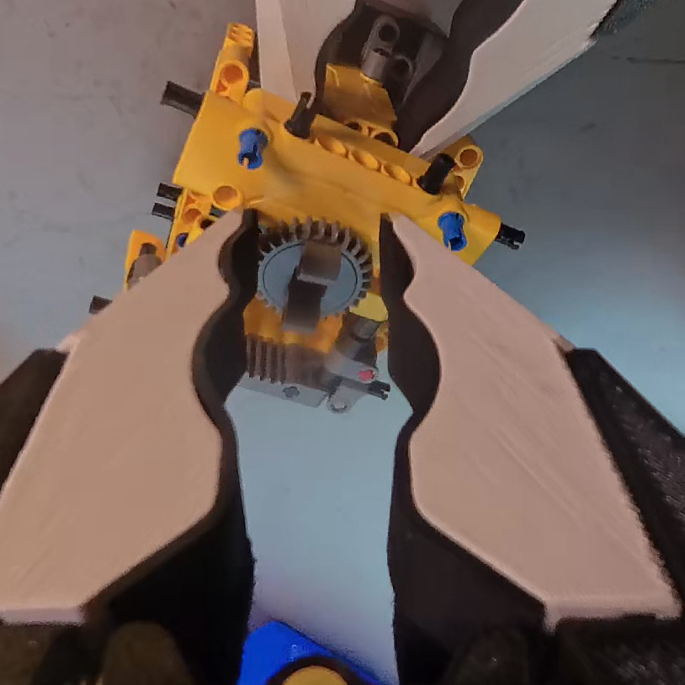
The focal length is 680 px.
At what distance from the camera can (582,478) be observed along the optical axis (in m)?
0.078

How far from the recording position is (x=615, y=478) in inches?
3.09

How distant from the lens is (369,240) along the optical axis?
0.509ft

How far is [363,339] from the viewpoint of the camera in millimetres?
176

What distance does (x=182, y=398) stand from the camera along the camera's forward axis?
0.087m

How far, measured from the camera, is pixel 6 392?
87 millimetres

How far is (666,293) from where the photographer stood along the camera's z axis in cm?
30.3

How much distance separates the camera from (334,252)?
0.146 meters
